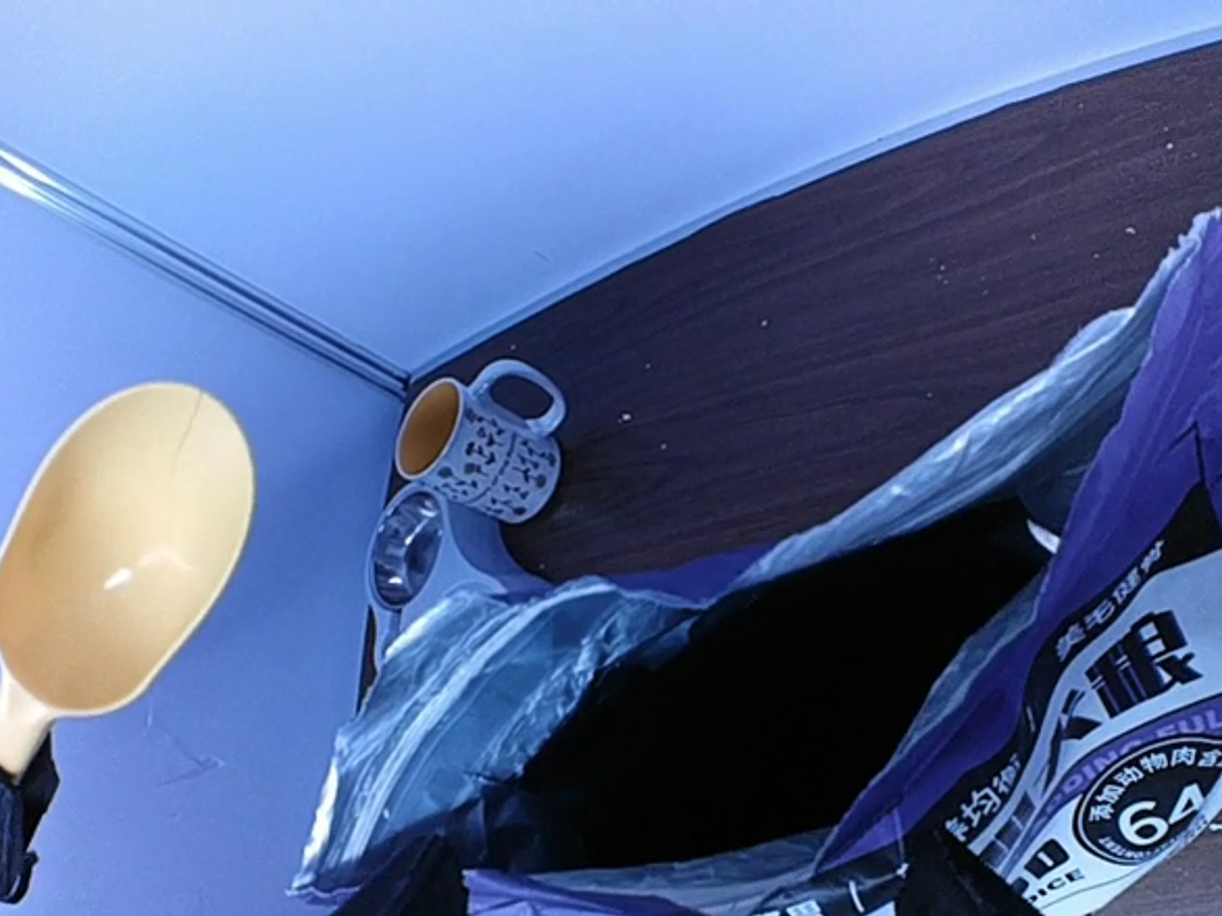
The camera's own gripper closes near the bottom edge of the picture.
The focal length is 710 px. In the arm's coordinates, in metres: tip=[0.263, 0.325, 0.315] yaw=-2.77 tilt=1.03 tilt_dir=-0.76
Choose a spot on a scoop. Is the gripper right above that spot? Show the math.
Scoop: pixel (123, 542)
Going straight down, the gripper lands at: (814, 856)
Offset right in the image ≈ -0.132 m
Offset up in the image ≈ 0.064 m
Image right, in the arm's axes = (cos(yaw), sin(yaw)) = (cos(-2.77), sin(-2.77)) = (-0.932, -0.363)
Image up, in the arm's axes = (-sin(yaw), cos(yaw)) = (0.363, -0.932)
Move = offset right × image right + offset up × image up = -0.132 × (-0.932, -0.363) + 0.064 × (0.363, -0.932) = (0.146, -0.012) m
New position = tip + move = (0.263, 0.325) + (0.146, -0.012) = (0.409, 0.313) m
Length of the move = √(0.146² + (-0.012)²) = 0.146 m
Lined up (within 0.02 m)? 0.146 ≥ 0.02, so no
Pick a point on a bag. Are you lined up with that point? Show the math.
Bag: pixel (1104, 602)
Going straight down, the gripper lands at: (814, 856)
Offset right in the image ≈ 0.063 m
Offset up in the image ≈ 0.042 m
Image right, in the arm's axes = (cos(yaw), sin(yaw)) = (cos(-2.77), sin(-2.77)) = (-0.932, -0.363)
Image up, in the arm's axes = (-sin(yaw), cos(yaw)) = (0.363, -0.932)
Move = offset right × image right + offset up × image up = 0.063 × (-0.932, -0.363) + 0.042 × (0.363, -0.932) = (-0.043, -0.062) m
New position = tip + move = (0.263, 0.325) + (-0.043, -0.062) = (0.220, 0.263) m
Length of the move = √((-0.043)² + (-0.062)²) = 0.075 m
Lined up (within 0.02 m)? 0.075 ≥ 0.02, so no
